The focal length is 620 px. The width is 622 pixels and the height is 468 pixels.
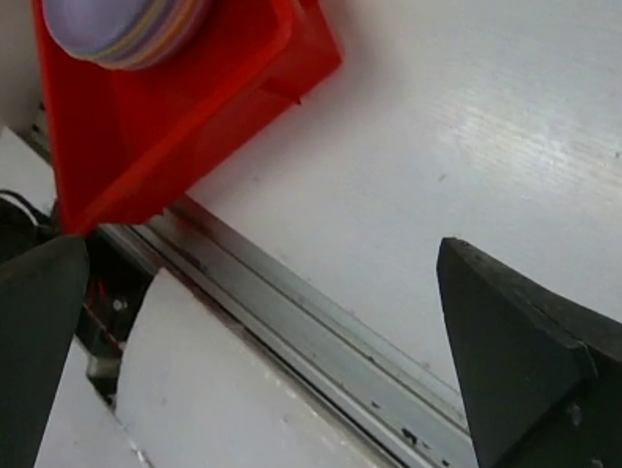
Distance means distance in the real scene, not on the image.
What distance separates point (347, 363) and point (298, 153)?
0.510ft

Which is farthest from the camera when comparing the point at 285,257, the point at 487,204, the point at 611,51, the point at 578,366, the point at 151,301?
the point at 151,301

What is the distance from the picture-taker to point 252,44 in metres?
0.499

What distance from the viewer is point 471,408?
0.417 feet

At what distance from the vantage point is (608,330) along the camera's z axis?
0.092 m

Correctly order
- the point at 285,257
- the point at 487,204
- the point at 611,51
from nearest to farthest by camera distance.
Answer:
1. the point at 611,51
2. the point at 487,204
3. the point at 285,257

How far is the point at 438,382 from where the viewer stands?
14.93 inches

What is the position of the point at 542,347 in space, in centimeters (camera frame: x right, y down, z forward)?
(3.3, 1.6, 9.2)

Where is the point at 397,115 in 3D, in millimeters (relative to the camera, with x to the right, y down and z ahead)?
(58, -79, 411)

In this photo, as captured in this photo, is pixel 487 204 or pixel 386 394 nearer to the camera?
pixel 487 204

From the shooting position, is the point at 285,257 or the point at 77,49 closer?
the point at 285,257

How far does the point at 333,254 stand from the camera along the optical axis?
1.429 feet

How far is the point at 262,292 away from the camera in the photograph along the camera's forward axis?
0.482 m

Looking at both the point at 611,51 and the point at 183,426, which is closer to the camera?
the point at 611,51

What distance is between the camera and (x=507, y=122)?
0.362 meters

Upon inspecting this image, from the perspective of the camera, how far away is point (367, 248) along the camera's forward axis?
0.418 metres

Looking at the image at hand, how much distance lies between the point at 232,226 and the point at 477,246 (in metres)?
0.211

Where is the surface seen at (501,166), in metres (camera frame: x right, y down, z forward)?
(0.111, -0.040, 0.363)

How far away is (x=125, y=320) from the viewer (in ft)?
1.868

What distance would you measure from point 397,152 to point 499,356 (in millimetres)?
309

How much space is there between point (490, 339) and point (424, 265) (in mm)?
278

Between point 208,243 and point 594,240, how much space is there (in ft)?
1.009

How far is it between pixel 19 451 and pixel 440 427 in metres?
0.304
